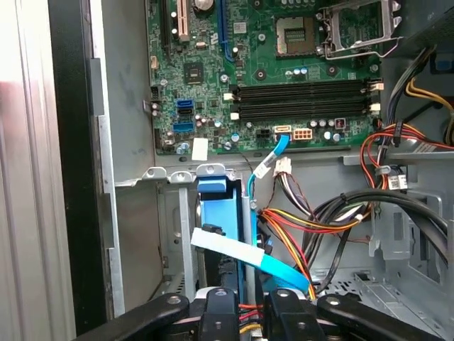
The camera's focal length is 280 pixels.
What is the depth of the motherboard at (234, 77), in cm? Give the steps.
Real span: about 25.0 cm
Endpoints: (150, 77), (379, 77)
Span in pixels = 379 - 150 = 229 px
Distance = focal length * real span / span in pixels = 280 * 25.0 / 229 = 30.6 cm
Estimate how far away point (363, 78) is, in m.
0.299
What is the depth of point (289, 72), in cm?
30.5
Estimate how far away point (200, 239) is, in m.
0.158
